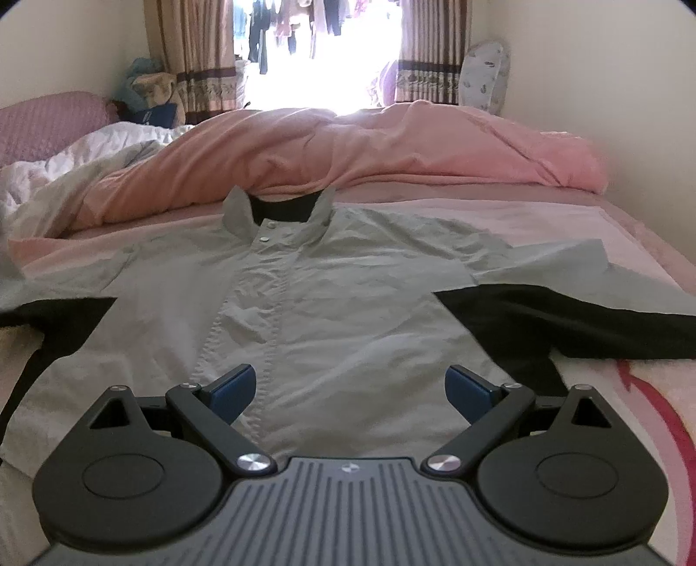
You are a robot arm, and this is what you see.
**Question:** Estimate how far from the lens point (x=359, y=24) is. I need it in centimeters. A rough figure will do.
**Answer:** Approx. 207 cm.

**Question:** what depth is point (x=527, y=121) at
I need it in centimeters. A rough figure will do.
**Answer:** Approx. 153 cm.

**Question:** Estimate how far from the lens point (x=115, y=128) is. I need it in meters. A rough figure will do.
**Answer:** Approx. 1.11 m.

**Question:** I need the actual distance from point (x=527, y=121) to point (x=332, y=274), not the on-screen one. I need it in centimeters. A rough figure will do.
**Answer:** Approx. 189 cm.

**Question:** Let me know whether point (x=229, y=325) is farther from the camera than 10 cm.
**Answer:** Yes.

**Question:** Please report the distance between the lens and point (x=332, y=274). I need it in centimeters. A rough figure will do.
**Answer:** Approx. 34 cm.

